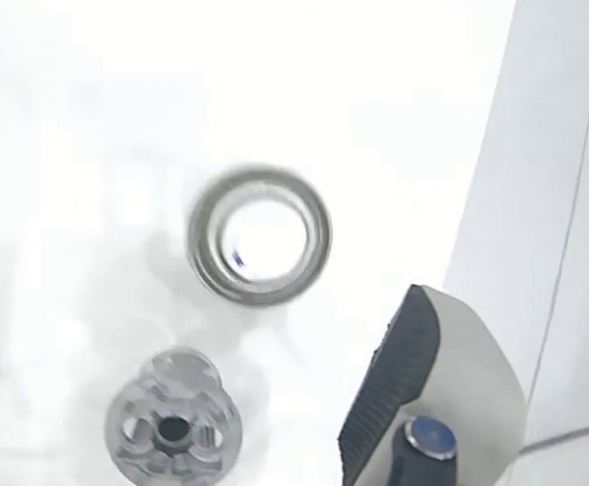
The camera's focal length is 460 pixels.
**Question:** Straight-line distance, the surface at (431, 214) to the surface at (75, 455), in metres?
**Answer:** 0.227 m

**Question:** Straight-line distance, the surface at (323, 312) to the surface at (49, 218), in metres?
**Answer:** 0.148 m

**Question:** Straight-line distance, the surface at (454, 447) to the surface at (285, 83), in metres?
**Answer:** 0.189 m

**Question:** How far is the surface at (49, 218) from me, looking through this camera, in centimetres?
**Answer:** 21.7 cm

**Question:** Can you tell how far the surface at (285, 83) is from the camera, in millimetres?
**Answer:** 232 mm

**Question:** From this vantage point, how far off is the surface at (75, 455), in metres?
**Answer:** 0.231 m

